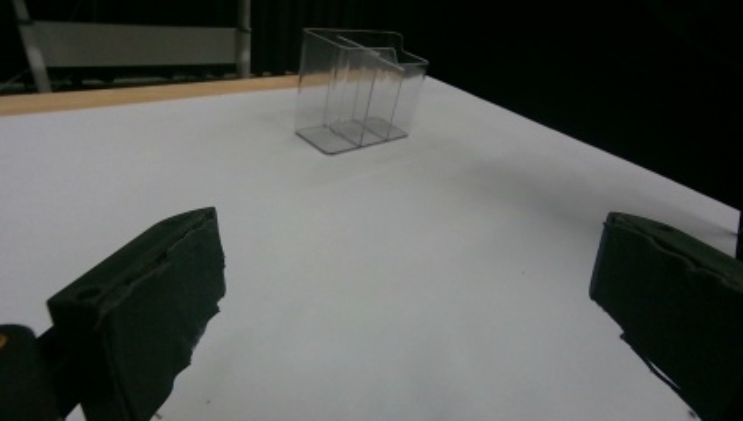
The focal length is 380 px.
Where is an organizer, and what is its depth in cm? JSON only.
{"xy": [361, 78], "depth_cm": 34.4}
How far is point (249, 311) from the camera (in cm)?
20.5
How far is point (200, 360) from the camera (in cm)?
17.7
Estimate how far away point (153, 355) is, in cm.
6.5
